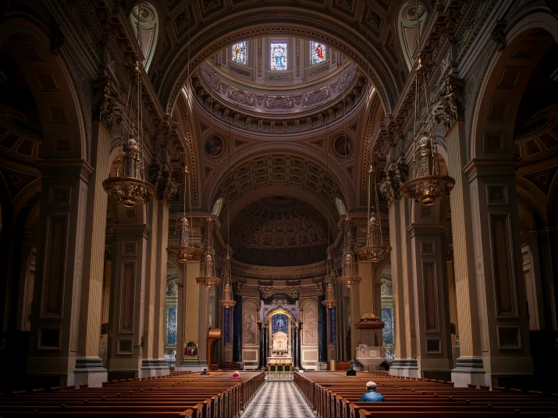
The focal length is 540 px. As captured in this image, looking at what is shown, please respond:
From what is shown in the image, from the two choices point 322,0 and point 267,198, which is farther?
point 267,198

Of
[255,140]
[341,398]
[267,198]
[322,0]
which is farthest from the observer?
[267,198]

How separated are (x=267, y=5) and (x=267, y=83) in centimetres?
986

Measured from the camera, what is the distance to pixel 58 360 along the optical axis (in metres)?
8.82

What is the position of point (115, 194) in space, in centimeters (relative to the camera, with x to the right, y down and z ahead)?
(-253, -22, 840)

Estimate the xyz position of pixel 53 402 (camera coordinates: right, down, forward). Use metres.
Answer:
(-2.13, 1.82, 5.15)

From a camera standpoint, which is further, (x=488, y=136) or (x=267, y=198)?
(x=267, y=198)

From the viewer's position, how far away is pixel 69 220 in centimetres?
945

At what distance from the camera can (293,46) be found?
26.2 m

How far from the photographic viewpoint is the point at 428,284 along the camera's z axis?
43.2 ft

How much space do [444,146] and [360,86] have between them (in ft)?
35.3

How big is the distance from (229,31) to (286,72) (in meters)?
10.4

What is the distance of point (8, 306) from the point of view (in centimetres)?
1568

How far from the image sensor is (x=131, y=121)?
10.6 meters

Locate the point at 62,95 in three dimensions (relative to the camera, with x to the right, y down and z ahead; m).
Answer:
(-3.72, -1.96, 9.38)

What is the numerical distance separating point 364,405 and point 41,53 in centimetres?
713

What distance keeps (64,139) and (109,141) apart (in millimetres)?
1220

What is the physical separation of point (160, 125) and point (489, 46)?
8.89 m

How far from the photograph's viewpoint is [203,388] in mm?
8063

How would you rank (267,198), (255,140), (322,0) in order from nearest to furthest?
(322,0), (255,140), (267,198)

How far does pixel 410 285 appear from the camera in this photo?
13641 millimetres

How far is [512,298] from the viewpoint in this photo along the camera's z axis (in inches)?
358

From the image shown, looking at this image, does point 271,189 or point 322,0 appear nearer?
point 322,0
